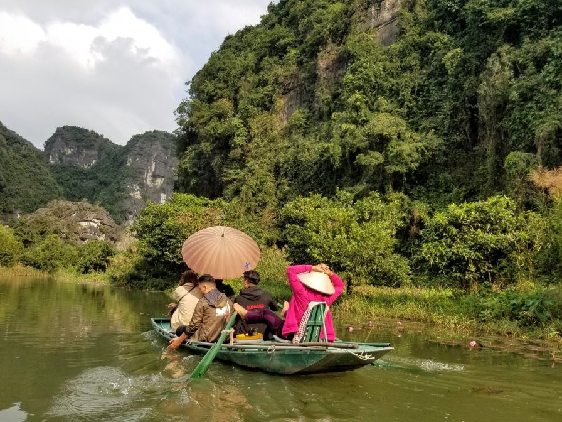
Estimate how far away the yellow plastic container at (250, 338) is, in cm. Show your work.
Edge pixels: (234, 338), (263, 338)
Physical size ~ 39.9 cm
Size in the image = 263 - 234 = 29 px
Focal length ~ 440 px
Depth = focal length * physical size / size in the image = 440 * 39.9 / 29 = 605.4 cm
